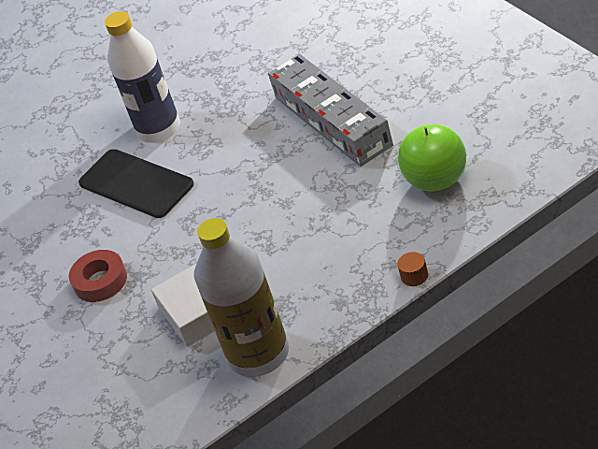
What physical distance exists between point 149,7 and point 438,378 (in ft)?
3.421

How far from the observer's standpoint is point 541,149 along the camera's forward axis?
182.7 cm

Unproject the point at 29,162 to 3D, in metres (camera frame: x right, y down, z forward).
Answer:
(-0.341, -0.079, 2.019)

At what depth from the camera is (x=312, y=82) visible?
6.353 feet

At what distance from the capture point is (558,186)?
1.779m

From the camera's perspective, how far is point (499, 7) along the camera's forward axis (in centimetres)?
202.4

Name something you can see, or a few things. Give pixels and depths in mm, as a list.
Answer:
- phone [136, 182]: 1932 mm
- box [331, 109]: 1893 mm

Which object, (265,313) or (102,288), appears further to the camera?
(102,288)

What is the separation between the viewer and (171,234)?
1.866 meters

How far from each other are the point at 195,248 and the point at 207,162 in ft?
0.474

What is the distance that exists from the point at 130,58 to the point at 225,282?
424mm

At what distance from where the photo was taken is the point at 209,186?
6.265 feet

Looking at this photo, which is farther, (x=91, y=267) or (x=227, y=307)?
(x=91, y=267)

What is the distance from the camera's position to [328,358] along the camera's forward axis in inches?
66.08

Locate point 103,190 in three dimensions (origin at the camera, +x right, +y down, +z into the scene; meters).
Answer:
(-0.237, -0.041, 1.936)

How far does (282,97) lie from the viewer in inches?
77.67

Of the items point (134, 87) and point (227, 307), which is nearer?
point (227, 307)

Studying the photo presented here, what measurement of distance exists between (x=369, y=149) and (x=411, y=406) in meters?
0.617
